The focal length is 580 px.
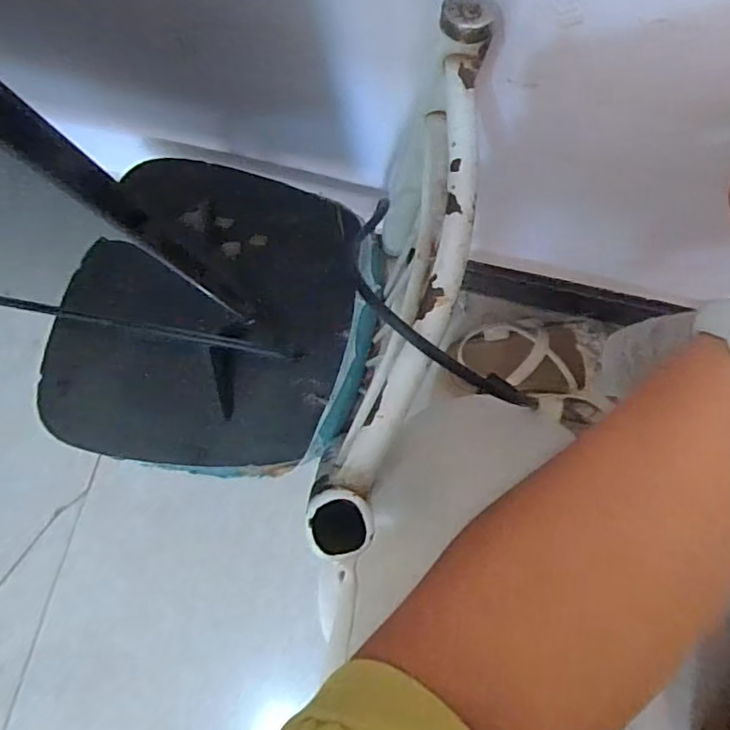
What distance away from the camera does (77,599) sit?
27.73 inches

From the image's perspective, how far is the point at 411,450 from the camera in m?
0.278

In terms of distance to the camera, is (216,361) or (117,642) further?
(117,642)

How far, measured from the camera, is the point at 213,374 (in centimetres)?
47.4

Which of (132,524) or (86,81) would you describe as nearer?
(86,81)

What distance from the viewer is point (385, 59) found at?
32.4cm

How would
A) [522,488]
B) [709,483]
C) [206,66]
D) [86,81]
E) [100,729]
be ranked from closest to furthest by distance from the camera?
[709,483], [522,488], [86,81], [206,66], [100,729]

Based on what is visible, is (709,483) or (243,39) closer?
(709,483)

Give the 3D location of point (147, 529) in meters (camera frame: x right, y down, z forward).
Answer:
(-0.249, 0.184, 0.737)

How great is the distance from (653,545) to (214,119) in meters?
0.544

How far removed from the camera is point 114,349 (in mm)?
479

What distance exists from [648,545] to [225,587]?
24.45 inches

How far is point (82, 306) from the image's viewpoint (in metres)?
0.481

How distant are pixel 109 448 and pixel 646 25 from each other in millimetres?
459

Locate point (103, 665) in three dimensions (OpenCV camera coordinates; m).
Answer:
(-0.272, 0.310, 0.698)

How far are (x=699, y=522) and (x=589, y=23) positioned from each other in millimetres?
224

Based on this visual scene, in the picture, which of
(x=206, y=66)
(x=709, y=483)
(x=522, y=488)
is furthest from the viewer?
(x=206, y=66)

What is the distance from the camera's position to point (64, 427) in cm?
50.3

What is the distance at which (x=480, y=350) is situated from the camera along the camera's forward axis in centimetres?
64.8

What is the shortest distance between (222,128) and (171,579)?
0.507 meters

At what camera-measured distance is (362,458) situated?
237 millimetres

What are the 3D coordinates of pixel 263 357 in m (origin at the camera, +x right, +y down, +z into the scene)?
(-0.082, -0.009, 0.495)

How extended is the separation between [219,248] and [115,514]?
38.8 cm
